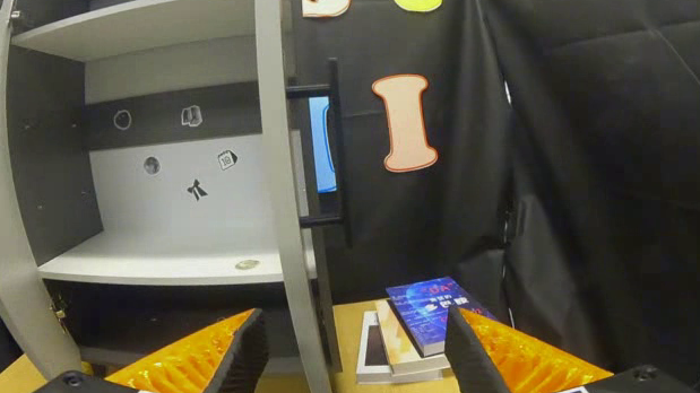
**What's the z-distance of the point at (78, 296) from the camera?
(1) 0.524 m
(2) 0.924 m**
(1)

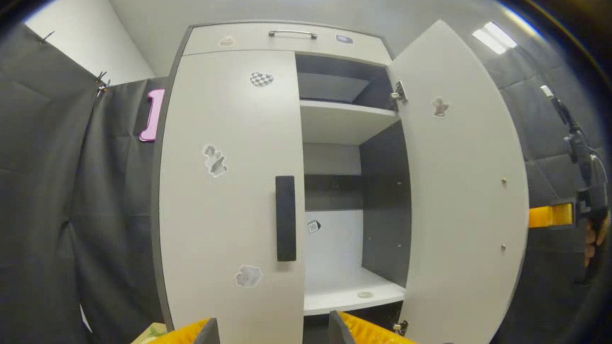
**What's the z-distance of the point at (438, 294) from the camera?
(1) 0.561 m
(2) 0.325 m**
(2)

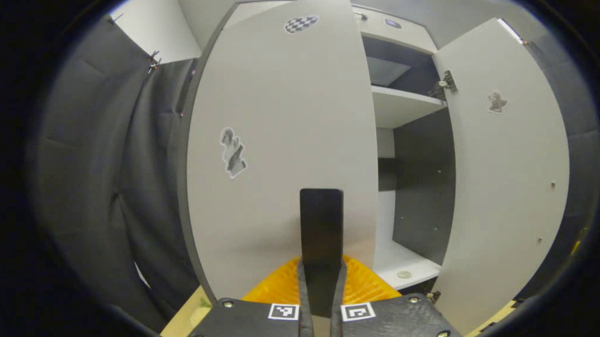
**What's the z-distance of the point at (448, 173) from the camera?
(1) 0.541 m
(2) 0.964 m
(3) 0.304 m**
(3)

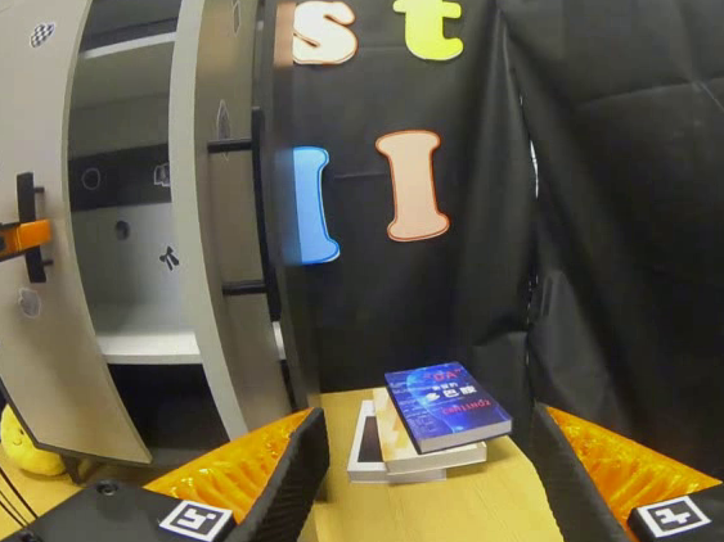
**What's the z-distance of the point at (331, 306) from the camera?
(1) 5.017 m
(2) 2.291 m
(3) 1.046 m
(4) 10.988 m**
(3)

